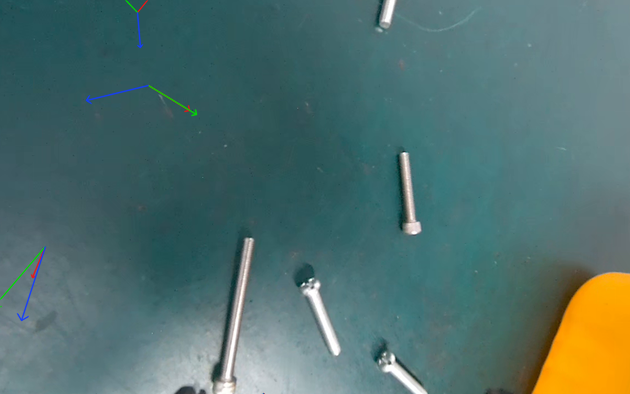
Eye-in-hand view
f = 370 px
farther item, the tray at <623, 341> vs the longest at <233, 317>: The tray
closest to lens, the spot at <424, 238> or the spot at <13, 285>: The spot at <13, 285>
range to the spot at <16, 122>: 12.0 cm
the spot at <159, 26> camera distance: 13.2 cm
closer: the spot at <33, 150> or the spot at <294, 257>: The spot at <33, 150>
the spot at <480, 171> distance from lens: 18.1 cm
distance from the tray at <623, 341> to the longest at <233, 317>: 18.4 cm
